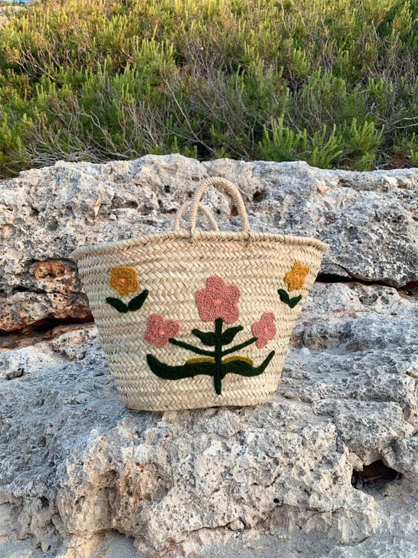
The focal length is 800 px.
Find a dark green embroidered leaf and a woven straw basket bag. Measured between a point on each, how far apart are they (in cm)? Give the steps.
Dark green embroidered leaf: pixel (179, 369), depth ≈ 149.0 cm
Woven straw basket bag: pixel (199, 309), depth ≈ 148.0 cm
Gap across the image ≈ 11.8 cm
Depth gap = 149.0 - 148.0 = 1.0 cm
Distance = √(gap across the image² + depth gap²) = √(11.8² + 1.0²) = 11.8 cm
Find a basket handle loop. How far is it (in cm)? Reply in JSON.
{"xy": [233, 196], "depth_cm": 157.6}
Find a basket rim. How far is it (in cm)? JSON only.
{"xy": [196, 236], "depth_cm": 144.0}
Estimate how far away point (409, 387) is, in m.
1.584
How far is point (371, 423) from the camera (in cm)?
149.9
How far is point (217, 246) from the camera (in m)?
1.465
